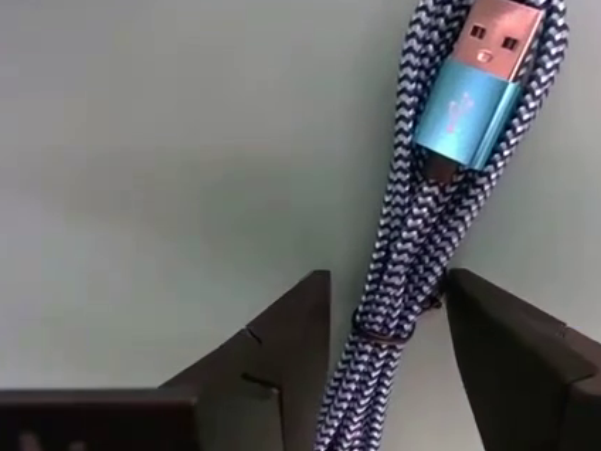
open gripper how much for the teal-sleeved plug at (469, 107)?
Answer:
About 1.5cm
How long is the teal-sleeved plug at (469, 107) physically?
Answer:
About 3.0cm
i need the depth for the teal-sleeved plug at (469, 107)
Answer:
About 8.6cm
